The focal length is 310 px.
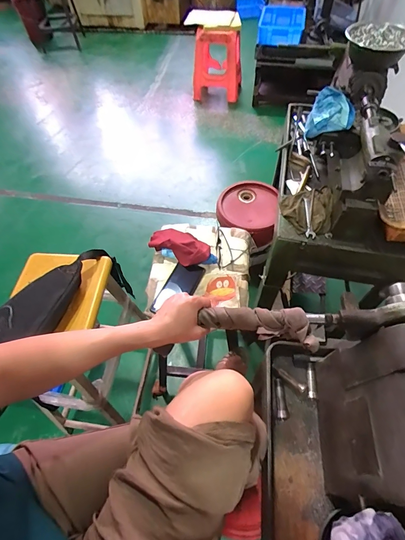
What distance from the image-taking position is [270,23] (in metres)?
2.228

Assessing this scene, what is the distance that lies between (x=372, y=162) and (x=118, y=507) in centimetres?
75.4

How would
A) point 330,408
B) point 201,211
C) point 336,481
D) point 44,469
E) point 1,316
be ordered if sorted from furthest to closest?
point 201,211
point 1,316
point 330,408
point 336,481
point 44,469

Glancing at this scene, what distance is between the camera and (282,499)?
54.2 centimetres

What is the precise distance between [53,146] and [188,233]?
1.864 meters

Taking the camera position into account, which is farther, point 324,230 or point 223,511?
point 324,230

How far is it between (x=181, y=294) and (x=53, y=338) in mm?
194

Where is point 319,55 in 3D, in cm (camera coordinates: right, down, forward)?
(76.8, -141.4, 203.5)

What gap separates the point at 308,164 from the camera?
3.416 ft

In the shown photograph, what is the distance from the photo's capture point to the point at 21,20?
2119mm

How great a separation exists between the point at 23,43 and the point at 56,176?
102.5cm

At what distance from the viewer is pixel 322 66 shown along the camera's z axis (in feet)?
6.937

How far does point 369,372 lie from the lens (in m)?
0.462

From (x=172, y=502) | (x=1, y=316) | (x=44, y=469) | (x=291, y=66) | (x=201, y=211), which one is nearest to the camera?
(x=172, y=502)

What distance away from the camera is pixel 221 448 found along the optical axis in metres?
0.367

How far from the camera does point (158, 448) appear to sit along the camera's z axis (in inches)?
14.97

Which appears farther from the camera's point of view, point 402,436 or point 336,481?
point 336,481

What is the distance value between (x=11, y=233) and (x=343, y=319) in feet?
6.356

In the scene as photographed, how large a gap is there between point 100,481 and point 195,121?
2.498 m

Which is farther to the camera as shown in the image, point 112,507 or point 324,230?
point 324,230

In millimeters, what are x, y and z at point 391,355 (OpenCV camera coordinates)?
(258, 117, 422)

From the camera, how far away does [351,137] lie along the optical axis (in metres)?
0.860

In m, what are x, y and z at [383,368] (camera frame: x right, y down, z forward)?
(0.254, 0.138, 0.435)
